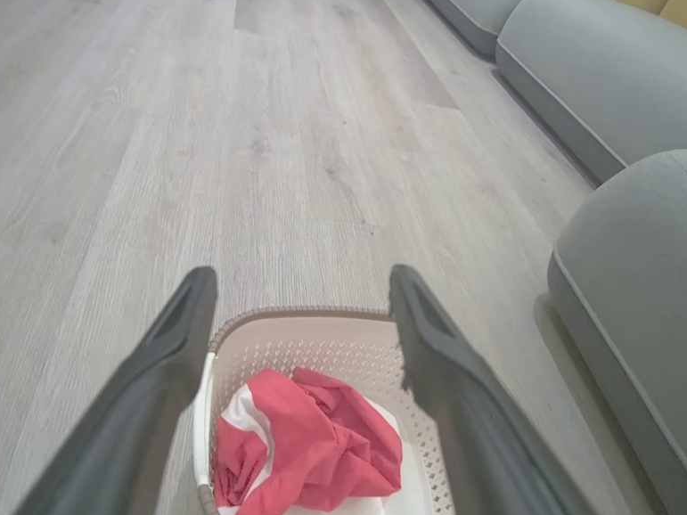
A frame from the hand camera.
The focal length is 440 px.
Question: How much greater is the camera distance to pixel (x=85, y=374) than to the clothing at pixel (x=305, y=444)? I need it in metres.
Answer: 0.072

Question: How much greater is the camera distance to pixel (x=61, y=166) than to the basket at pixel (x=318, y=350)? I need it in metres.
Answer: 0.215

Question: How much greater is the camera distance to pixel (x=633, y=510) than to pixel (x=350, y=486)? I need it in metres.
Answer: 0.132

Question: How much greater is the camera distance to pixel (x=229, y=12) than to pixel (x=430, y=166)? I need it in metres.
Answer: 0.401

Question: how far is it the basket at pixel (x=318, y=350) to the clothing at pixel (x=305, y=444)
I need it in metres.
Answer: 0.112

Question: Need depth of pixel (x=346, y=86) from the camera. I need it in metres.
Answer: 1.312

